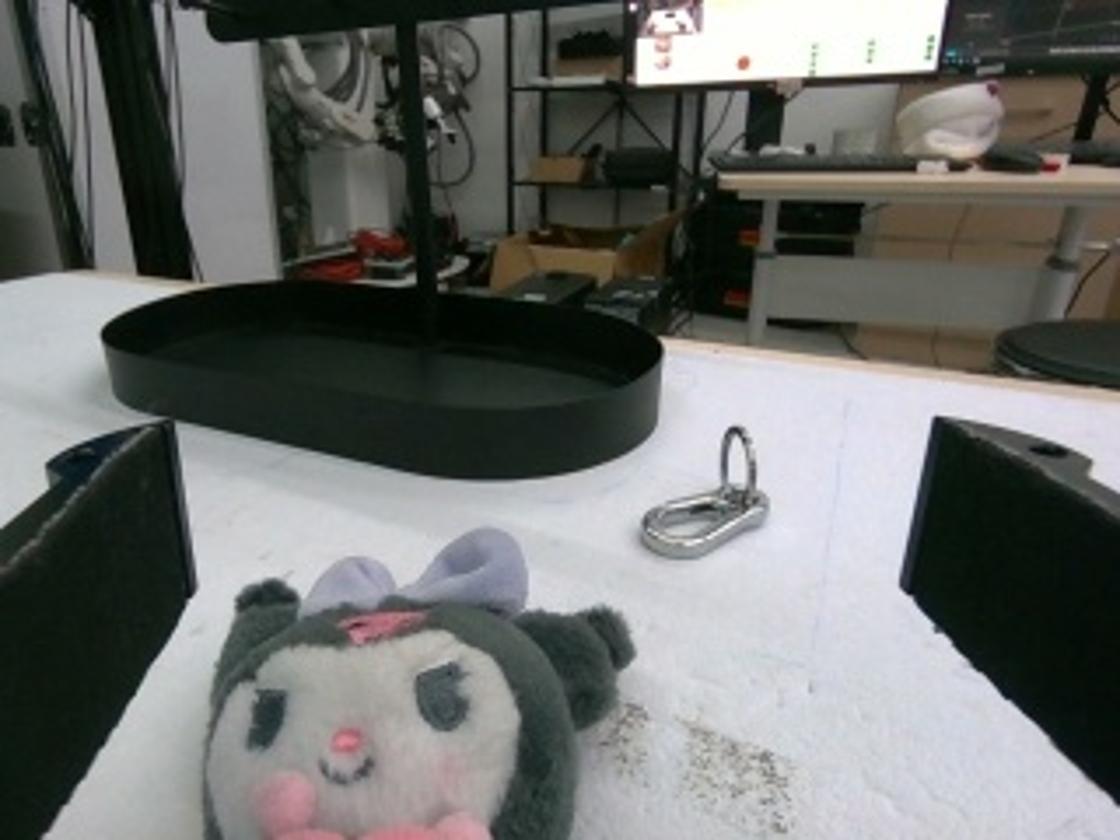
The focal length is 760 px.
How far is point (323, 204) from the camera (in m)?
3.46
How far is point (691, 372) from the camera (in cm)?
40.2
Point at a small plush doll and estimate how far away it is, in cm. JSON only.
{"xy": [407, 698], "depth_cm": 11.5}
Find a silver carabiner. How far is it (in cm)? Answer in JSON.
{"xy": [726, 512], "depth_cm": 25.7}
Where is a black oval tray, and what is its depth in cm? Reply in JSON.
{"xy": [292, 362], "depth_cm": 43.0}
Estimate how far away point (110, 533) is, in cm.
7.4
